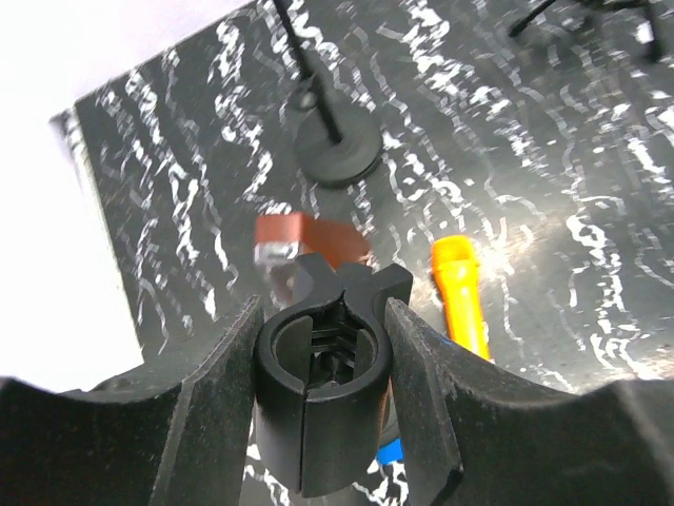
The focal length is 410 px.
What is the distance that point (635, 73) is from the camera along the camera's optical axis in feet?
1.534

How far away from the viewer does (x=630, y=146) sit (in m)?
0.450

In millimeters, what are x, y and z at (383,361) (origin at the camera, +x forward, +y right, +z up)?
(130, 17, -33)

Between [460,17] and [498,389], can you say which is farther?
[460,17]

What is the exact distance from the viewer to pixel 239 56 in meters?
0.600

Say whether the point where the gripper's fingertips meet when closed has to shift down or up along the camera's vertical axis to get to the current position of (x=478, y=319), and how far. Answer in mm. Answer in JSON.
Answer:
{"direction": "down", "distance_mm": 45}

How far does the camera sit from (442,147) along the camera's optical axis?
498 millimetres

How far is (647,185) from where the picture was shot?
43.7cm

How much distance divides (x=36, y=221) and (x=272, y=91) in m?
0.359

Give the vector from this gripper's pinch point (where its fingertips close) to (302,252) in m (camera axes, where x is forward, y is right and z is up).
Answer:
(0.148, -0.017, 0.021)

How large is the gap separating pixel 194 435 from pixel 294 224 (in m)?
0.235

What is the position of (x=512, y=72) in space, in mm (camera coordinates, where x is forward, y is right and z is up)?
(501, 225, 226)

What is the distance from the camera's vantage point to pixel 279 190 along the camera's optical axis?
1.751 feet

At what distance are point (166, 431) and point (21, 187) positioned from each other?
62.5 centimetres

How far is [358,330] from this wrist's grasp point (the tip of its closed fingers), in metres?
0.016

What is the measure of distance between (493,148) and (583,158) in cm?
9.8

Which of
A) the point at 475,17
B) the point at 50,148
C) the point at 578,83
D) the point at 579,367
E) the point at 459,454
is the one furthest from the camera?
the point at 50,148

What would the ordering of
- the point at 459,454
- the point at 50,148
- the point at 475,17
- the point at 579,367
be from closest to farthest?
the point at 459,454 → the point at 579,367 → the point at 475,17 → the point at 50,148

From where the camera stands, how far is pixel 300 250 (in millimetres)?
297

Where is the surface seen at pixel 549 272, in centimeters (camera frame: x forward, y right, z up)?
(43.9, 23.6, -1.7)

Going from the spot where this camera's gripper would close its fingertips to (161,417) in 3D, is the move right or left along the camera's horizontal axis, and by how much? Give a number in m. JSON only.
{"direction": "left", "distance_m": 0.022}

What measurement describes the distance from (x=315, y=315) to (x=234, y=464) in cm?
6.2

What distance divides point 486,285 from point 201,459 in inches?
16.62

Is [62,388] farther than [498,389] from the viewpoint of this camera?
Yes

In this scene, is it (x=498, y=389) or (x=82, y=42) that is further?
(x=82, y=42)

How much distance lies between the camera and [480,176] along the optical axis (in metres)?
0.480

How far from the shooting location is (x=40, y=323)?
46.9cm
